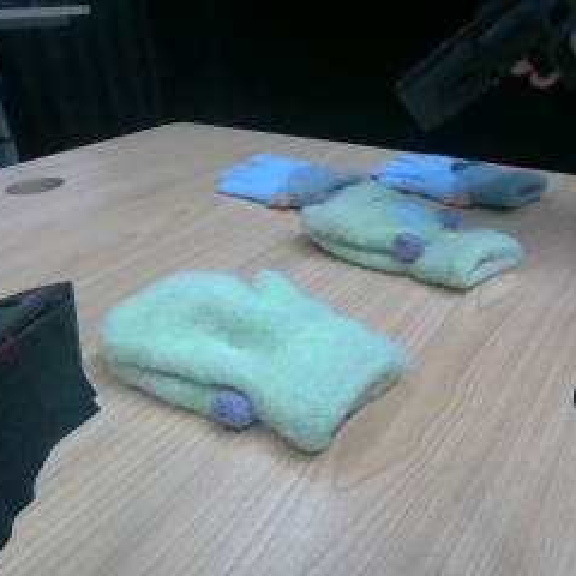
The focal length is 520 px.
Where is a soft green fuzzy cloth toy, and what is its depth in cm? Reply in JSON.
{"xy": [229, 344], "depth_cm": 20.6}
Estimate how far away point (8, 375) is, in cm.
7.4
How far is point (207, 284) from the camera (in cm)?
23.1
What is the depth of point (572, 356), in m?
0.217
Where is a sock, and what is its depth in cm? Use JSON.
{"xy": [462, 183], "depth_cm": 38.0}
